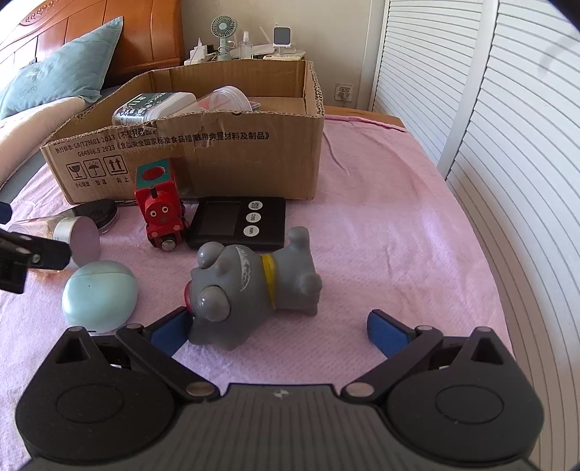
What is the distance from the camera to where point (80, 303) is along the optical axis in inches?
5.10

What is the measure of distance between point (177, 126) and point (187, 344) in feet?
0.46

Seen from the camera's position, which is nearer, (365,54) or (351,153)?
(351,153)

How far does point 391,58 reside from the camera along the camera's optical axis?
2.655ft

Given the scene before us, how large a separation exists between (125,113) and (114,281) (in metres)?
0.20

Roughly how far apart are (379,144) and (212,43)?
3.506 feet

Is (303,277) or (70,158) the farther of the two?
(70,158)

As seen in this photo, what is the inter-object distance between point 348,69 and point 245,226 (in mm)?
1226

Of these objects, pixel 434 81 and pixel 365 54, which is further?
pixel 365 54

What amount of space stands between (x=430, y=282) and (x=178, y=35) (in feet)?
3.88

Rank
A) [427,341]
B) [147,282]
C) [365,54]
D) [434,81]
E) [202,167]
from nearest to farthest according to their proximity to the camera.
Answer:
[427,341]
[147,282]
[202,167]
[434,81]
[365,54]

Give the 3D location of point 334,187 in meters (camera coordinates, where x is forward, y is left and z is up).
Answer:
(0.234, -0.047, 0.055)

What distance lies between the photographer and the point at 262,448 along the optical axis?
37mm

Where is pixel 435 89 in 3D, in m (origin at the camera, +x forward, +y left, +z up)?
(0.551, -0.420, 0.433)

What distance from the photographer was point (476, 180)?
40.3 centimetres

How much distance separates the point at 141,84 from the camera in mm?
309

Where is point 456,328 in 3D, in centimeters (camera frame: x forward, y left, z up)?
(14.3, -11.4, -5.1)

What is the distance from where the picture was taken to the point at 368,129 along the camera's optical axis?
1.017ft

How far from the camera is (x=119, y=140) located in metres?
0.17

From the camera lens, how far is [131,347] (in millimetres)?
69

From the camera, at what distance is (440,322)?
0.15 meters

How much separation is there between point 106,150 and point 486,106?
0.57 m

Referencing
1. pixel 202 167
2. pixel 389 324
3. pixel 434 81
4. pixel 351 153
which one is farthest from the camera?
pixel 434 81
